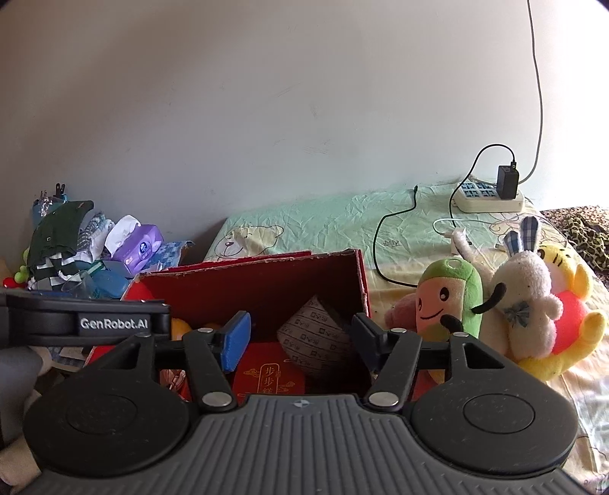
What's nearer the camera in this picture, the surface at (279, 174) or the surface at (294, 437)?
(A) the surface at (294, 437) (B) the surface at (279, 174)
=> A
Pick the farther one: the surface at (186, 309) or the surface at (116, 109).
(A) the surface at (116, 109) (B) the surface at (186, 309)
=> A
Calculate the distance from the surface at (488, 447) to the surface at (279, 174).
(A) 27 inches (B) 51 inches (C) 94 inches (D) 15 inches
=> A
